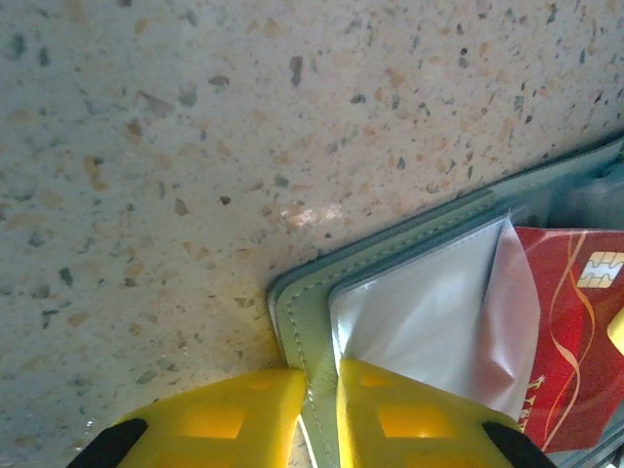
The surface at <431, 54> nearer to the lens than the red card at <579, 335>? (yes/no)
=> yes
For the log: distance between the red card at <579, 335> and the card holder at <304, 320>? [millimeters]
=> 78
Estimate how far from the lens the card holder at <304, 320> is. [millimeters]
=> 79
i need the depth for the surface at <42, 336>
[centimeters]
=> 6.0
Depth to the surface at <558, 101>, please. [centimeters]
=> 9.4
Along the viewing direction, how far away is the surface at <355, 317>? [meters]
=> 0.083
